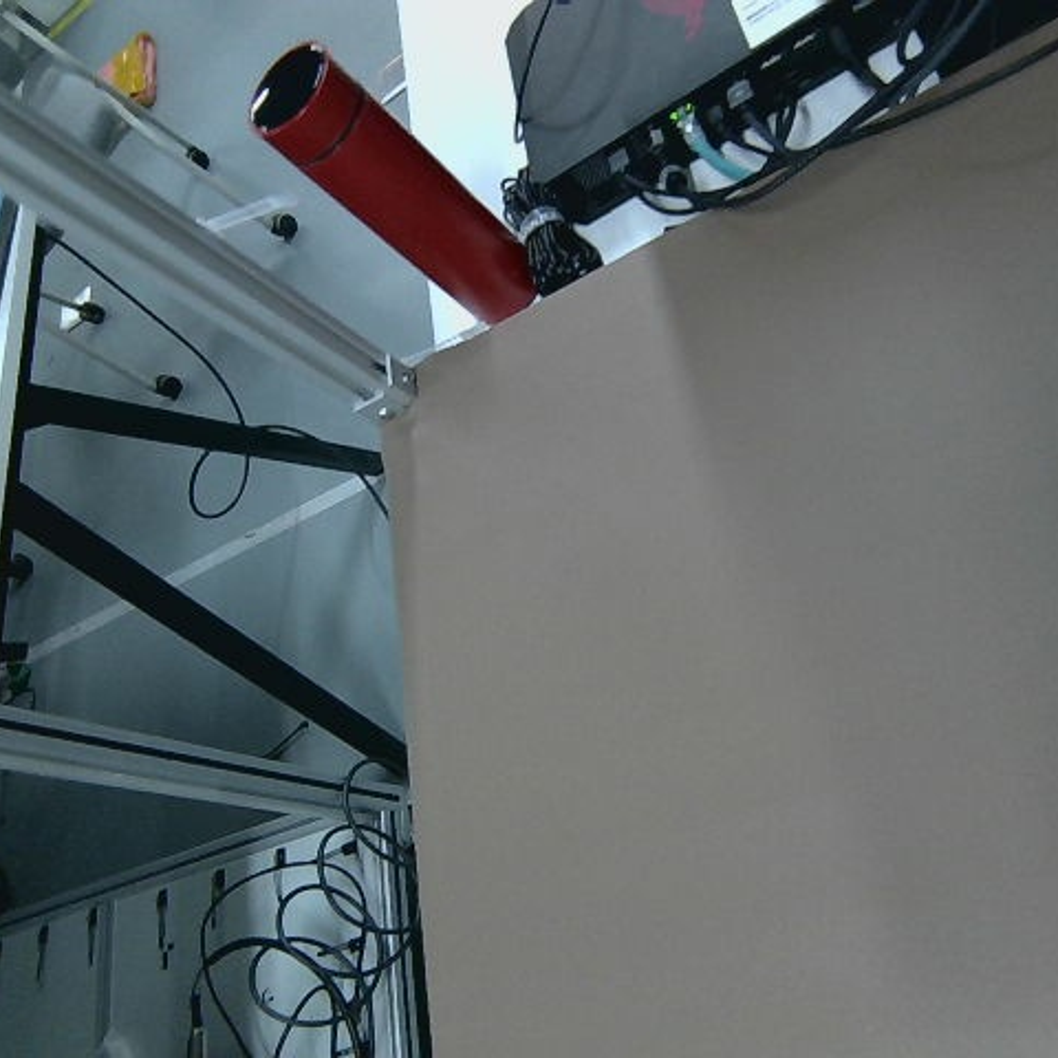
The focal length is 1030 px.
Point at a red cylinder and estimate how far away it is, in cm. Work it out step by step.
Location: (393, 190)
Edge pixels: (270, 70), (515, 311)
Span in pixels = √((515 − 270)² + (311 − 70)²) = 344 px
Real span ≈ 19.6 cm
Distance from the camera = focal length × real span / span in pixels = 1030 × 19.6 / 344 = 58.7 cm
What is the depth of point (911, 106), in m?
0.556
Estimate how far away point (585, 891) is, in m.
0.499
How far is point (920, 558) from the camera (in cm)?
47.2
